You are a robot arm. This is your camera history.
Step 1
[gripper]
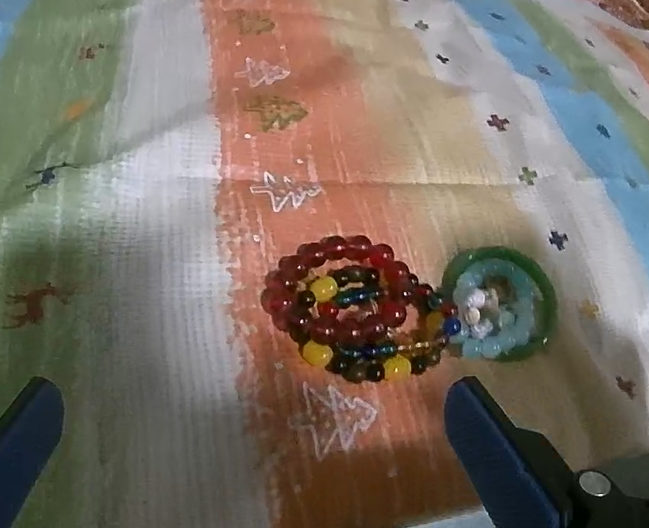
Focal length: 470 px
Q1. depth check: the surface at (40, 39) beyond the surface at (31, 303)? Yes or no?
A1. Yes.

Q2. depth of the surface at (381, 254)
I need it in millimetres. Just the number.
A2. 260

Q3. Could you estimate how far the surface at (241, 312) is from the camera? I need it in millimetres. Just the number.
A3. 232

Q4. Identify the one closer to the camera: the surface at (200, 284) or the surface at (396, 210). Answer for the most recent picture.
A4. surface at (200, 284)

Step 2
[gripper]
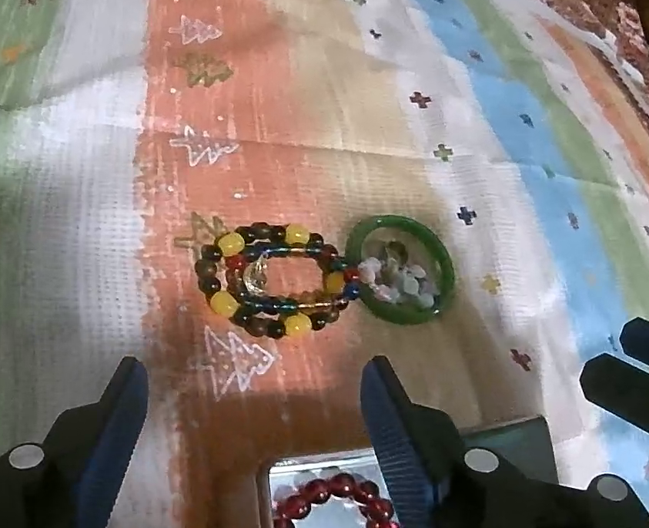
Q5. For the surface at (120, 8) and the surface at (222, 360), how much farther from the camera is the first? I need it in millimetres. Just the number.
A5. 94

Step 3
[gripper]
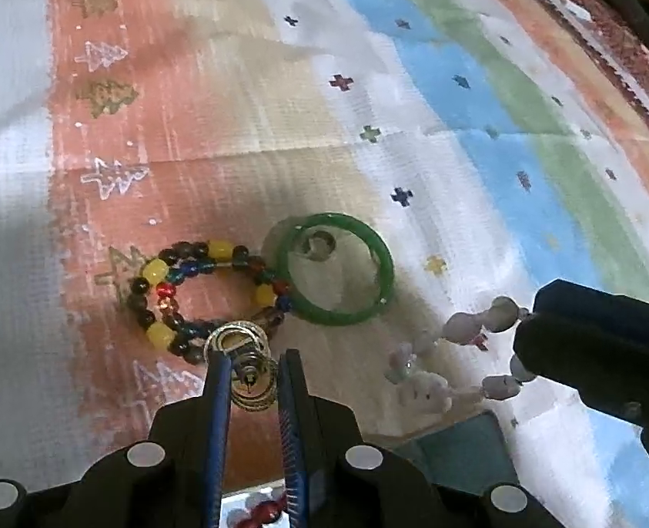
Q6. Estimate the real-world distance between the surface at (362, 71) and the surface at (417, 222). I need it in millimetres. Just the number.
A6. 157

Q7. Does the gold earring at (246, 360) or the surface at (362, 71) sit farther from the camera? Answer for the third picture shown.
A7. surface at (362, 71)

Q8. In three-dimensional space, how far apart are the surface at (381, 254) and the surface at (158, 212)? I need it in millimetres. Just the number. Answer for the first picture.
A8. 128

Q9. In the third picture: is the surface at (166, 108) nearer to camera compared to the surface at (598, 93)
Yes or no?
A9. Yes.

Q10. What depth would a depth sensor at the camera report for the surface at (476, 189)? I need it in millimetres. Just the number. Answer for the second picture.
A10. 364

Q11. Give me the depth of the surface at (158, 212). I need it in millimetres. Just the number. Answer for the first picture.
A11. 255

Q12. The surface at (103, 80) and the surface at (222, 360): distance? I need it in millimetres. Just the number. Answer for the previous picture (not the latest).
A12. 196

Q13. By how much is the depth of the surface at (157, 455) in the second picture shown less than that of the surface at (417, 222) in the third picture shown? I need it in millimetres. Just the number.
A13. 142

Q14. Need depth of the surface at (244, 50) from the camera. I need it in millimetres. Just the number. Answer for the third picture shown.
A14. 365

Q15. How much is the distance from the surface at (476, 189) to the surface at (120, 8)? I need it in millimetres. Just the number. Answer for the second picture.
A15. 323

